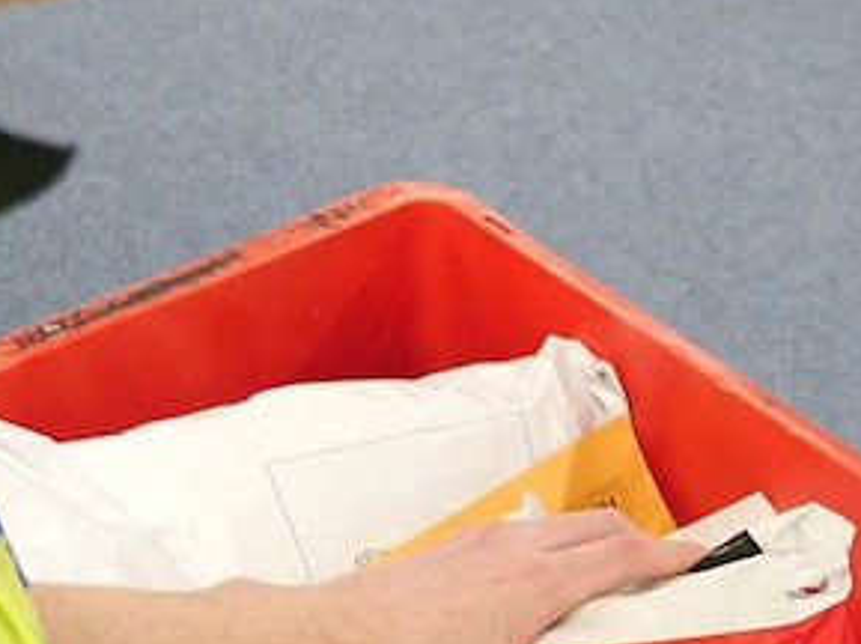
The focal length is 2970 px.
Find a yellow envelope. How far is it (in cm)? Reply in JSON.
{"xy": [567, 490], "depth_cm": 124.8}
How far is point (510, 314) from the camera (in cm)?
133.3
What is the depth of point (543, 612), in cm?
110.1
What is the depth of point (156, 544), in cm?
118.8
